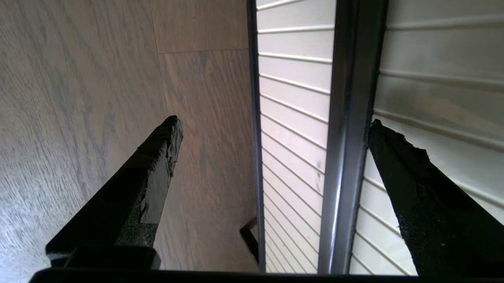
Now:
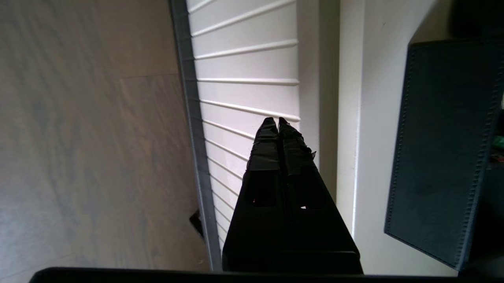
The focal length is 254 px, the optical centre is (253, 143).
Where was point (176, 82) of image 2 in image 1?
[238, 61]
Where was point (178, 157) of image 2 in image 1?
[233, 158]
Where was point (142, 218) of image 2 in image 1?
[185, 229]
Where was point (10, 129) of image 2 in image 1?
[28, 119]
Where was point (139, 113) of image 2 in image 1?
[189, 102]
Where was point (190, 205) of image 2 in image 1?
[242, 215]
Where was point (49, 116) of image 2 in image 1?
[76, 103]
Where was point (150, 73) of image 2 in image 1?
[205, 47]
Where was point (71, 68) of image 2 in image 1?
[102, 38]
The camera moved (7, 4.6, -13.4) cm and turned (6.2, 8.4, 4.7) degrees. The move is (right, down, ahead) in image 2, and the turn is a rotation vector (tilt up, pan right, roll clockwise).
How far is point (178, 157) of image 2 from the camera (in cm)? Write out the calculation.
Match in image 1: (233, 158)
Lens distortion: small
With the camera's turn undone = (233, 158) rotated by (-6.2, -8.4, -4.7) degrees = (197, 190)
Disparity in y = 190 − 157 = 33 px
Pixels from centre = 190 − 143 = 47 px
Depth = (focal length × move down − pixels from centre × move ahead) ÷ disparity = (254 × 4.6 − 47 × (-13.4)) ÷ 33 = (1168.4 − (-629.8)) ÷ 33 = 1798.2 ÷ 33 = 54.5 cm
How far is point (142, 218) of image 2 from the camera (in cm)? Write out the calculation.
Match in image 1: (185, 229)
Lens distortion: small
With the camera's turn undone = (185, 229) rotated by (-6.2, -8.4, -4.7) degrees = (148, 274)
Disparity in y = 274 − 218 = 56 px
Pixels from centre = 274 − 143 = 131 px
Depth = (focal length × move down − pixels from centre × move ahead) ÷ disparity = (254 × 4.6 − 131 × (-13.4)) ÷ 56 = (1168.4 − (-1755.4)) ÷ 56 = 2923.8 ÷ 56 = 52.2 cm
